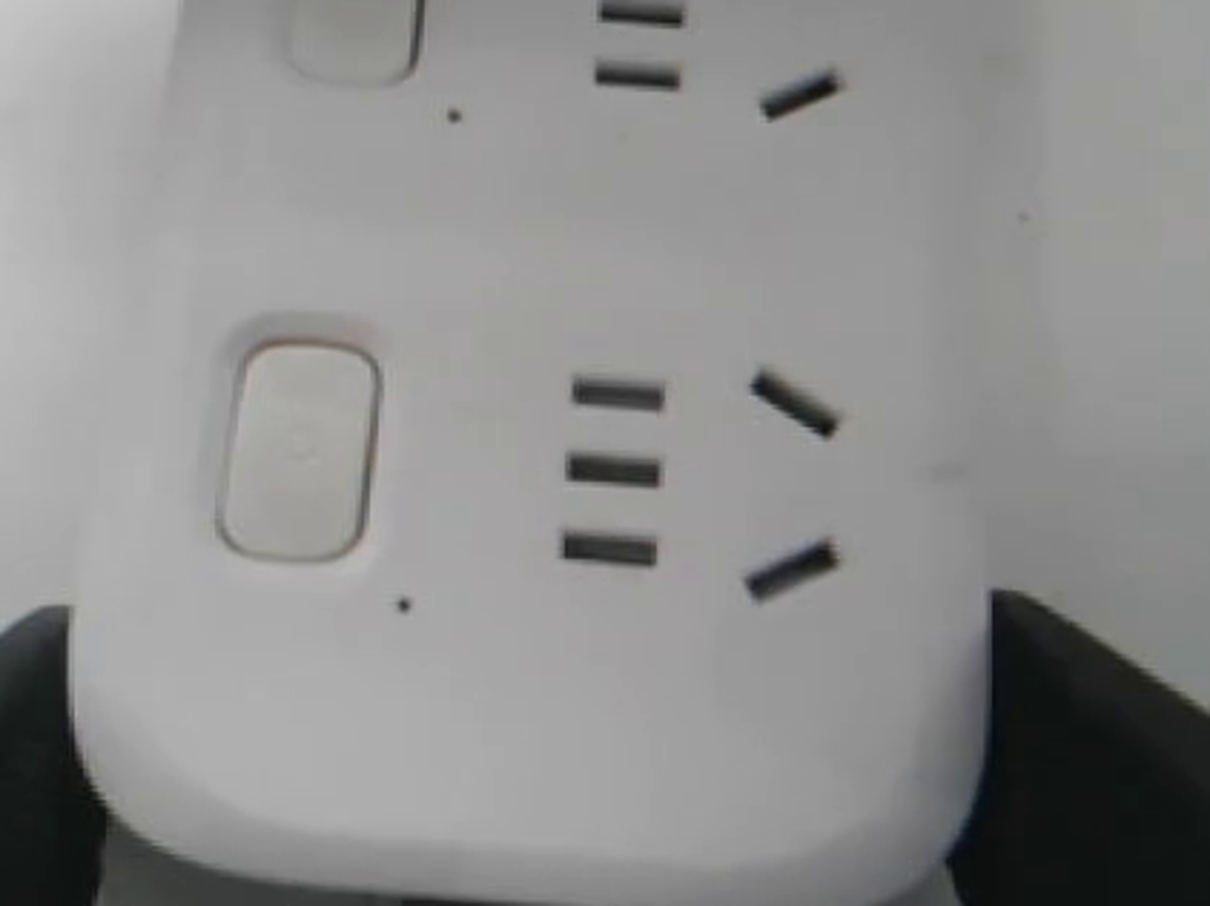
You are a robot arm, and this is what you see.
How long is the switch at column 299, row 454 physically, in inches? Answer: 0.6in.
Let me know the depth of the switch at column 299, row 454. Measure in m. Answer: 0.101m.
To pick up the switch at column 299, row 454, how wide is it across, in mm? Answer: 10mm.
